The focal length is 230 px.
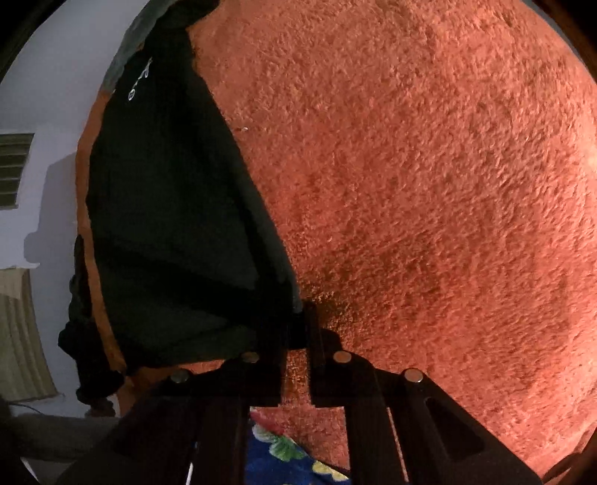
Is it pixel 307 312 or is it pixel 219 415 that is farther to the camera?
pixel 307 312

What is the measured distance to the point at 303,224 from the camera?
0.357 feet

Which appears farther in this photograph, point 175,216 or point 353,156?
point 175,216

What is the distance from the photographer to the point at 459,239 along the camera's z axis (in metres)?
0.073

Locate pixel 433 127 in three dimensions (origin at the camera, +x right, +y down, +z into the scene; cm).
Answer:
(5.7, -5.2, 7.3)

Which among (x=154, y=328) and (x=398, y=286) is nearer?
(x=398, y=286)

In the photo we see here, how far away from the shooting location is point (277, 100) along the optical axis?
11.2 cm

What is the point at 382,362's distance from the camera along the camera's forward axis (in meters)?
0.092

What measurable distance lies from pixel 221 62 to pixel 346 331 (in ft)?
0.733

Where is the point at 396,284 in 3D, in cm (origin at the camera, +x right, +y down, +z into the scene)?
(4.0, 1.4, 8.8)

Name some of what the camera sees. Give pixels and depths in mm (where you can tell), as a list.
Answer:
- blue floral cloth [276,455]
- pale wall [56,112]
- dark green garment [168,205]: 136 mm
- blanket [429,187]: 78 mm

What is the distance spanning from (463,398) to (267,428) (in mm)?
132

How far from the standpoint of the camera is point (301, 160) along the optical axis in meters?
0.108

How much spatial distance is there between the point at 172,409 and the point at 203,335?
9.1 cm

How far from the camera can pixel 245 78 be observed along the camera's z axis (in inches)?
4.93

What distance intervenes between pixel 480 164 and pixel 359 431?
0.331 feet

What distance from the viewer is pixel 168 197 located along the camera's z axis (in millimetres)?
136

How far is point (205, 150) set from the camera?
12.9 centimetres
